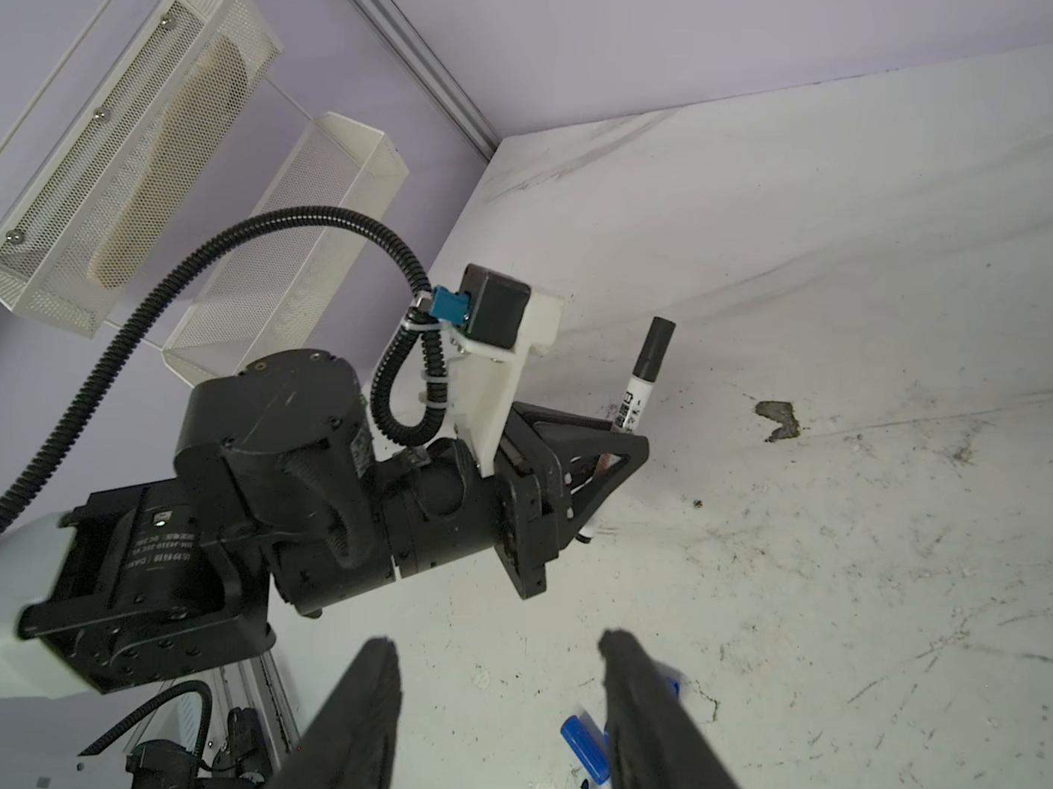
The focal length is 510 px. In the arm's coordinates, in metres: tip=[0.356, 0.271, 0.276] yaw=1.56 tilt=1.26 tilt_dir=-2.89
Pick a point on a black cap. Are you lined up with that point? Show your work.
Black cap: pixel (659, 336)
Spot straight below the gripper: (816, 757)
Error right in the picture ~ 0.010 m, after correcting for the viewing angle (in raw pixels, the point is left of the landing spot)
Error up in the picture ~ 0.177 m
Picture right, in the arm's axes = (cos(yaw), sin(yaw)) = (cos(1.56), sin(1.56)) = (0.011, 1.000)
Picture up, in the arm's axes = (-sin(yaw), cos(yaw)) = (-1.000, 0.011)
Move = error right * picture right + error up * picture up = 0.010 * (0.011, 1.000) + 0.177 * (-1.000, 0.011) = (-0.177, 0.012) m
Target = tip + move = (0.356, 0.271) + (-0.177, 0.012) = (0.179, 0.283) m
Length of the move = sqrt((-0.177)**2 + 0.012**2) = 0.177 m
Lined up (within 0.02 m)? 0.177 >= 0.02, so no
